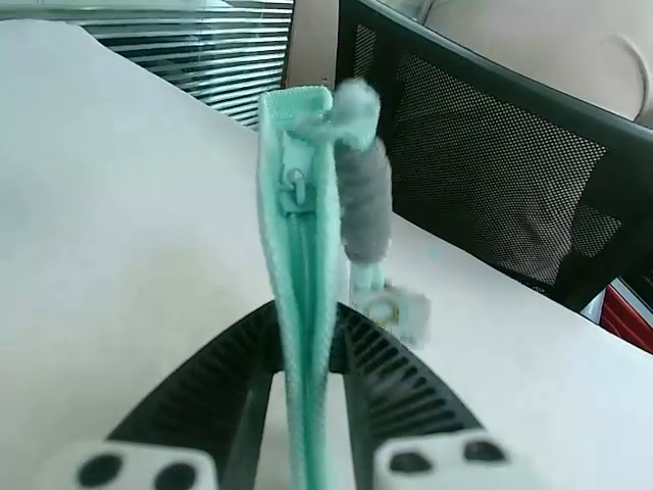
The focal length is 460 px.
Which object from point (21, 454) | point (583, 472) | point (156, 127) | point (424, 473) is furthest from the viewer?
point (156, 127)

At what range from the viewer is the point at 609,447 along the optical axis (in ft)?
1.144

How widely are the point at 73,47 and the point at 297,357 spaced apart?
64.5 cm

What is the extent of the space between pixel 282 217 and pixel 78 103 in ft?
1.556

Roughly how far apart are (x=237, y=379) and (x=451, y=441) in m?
0.047

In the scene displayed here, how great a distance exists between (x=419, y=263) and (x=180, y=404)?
0.383 metres

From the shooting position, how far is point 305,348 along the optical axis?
0.126m

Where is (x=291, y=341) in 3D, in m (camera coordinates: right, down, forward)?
(-0.012, 0.025, 0.121)

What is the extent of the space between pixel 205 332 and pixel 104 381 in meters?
0.068

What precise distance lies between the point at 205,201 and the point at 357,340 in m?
0.345

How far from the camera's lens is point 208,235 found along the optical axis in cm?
39.5

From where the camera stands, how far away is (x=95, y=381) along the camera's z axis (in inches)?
10.57

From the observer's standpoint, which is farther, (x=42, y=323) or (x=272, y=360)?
(x=42, y=323)

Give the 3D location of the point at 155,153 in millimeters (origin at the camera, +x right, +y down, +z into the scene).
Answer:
(-182, -92, 464)

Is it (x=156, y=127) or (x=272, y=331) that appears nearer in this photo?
(x=272, y=331)

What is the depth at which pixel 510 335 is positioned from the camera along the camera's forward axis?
0.414 meters

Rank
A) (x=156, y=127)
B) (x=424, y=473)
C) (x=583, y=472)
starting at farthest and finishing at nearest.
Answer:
(x=156, y=127) > (x=583, y=472) > (x=424, y=473)

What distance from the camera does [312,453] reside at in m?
0.126

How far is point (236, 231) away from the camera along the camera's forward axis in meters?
0.410

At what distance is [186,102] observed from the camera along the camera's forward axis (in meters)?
0.570

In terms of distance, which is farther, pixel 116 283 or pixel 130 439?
pixel 116 283

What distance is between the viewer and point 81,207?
37.4cm

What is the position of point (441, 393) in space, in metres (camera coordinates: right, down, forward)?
(0.021, 0.030, 0.094)
